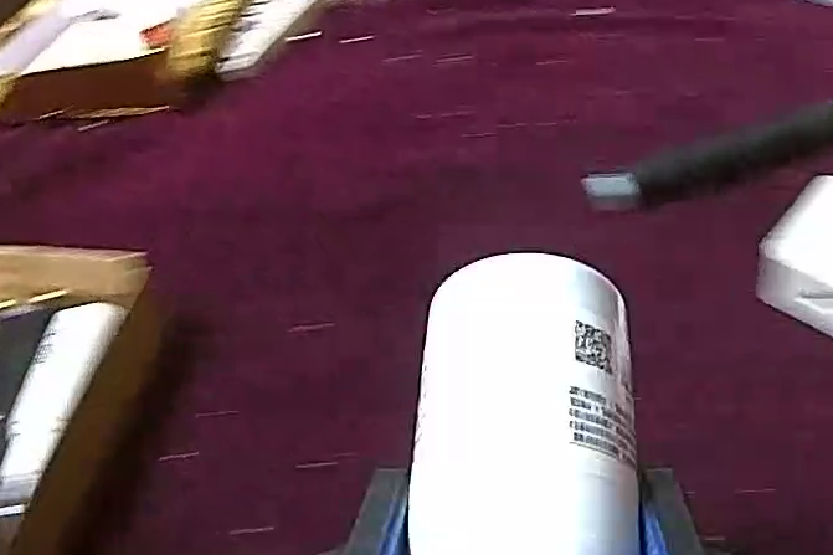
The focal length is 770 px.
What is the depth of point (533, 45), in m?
0.392
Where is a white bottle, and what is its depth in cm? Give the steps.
Location: (525, 460)
Endpoints: (409, 520), (638, 520)
Span in the image = 638 - 409 = 229 px
Real span ≈ 3.1 cm
Depth = focal length * real span / span in the image = 770 * 3.1 / 229 = 10.4 cm
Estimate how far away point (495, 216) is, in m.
0.311
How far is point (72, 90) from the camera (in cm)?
42.3
